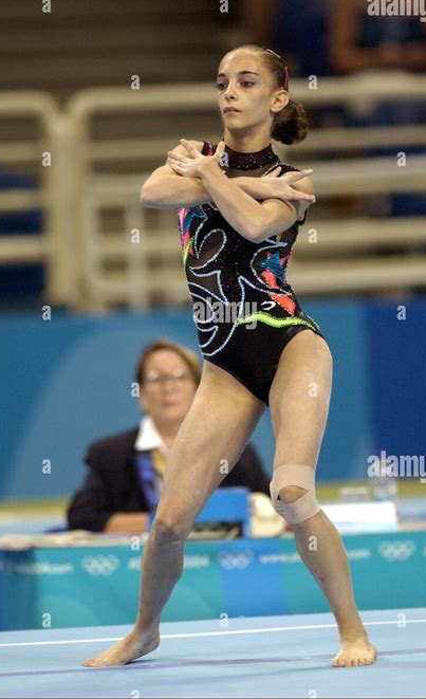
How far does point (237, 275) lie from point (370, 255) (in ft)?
20.7

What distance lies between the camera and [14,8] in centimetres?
1267

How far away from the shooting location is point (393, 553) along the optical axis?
21.6 ft

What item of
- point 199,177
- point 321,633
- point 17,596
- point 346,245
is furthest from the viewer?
point 346,245

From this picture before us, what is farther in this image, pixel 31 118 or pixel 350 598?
pixel 31 118

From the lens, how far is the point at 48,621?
6382mm

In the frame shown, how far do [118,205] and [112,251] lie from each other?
0.95 ft

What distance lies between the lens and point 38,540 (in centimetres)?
649

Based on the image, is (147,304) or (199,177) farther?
(147,304)

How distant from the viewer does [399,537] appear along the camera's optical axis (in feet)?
21.6

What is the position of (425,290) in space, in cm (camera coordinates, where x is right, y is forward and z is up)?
(136, 1022, 38)

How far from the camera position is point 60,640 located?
560 centimetres

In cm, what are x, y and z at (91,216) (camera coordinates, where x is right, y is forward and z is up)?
(-72, 950, 79)

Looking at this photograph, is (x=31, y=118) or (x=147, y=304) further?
(x=31, y=118)

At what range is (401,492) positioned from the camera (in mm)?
10027

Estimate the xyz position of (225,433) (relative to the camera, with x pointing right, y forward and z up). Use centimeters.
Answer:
(4, 470, -24)

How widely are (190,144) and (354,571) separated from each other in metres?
2.43

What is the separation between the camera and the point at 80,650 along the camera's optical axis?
5306 mm

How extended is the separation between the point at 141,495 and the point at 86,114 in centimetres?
326

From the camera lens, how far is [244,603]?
6532 mm

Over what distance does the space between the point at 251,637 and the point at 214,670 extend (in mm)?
823

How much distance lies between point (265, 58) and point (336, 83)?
5.60 m

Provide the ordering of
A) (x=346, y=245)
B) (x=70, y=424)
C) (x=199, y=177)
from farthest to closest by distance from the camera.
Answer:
(x=346, y=245) → (x=70, y=424) → (x=199, y=177)
